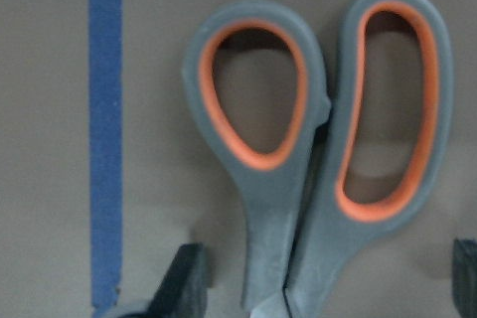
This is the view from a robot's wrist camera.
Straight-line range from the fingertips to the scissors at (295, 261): 22 millimetres.
